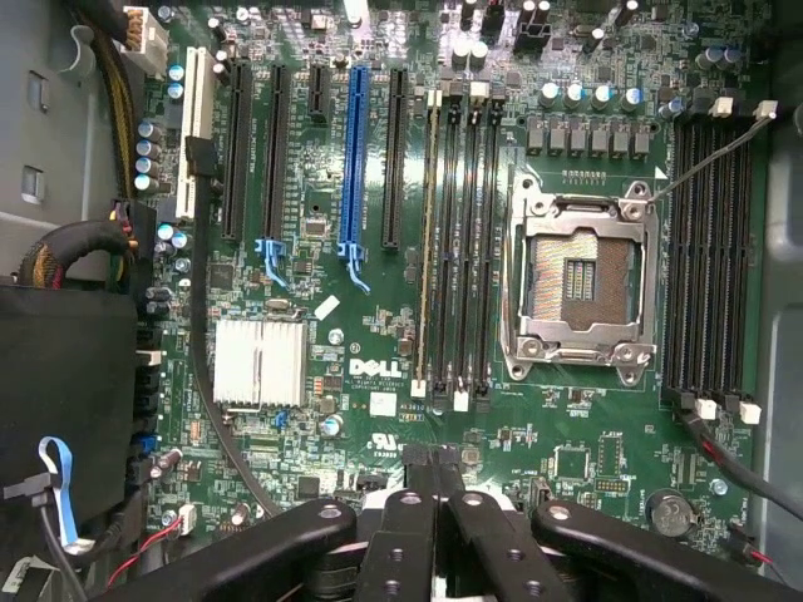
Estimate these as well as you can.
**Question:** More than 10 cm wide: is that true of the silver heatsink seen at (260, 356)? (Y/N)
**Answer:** N

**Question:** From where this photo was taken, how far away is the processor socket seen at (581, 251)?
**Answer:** In camera coordinates, the processor socket seen at (581, 251) has a depth of 24.5 cm.

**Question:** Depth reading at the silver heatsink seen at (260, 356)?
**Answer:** In camera coordinates, the silver heatsink seen at (260, 356) has a depth of 24.4 cm.

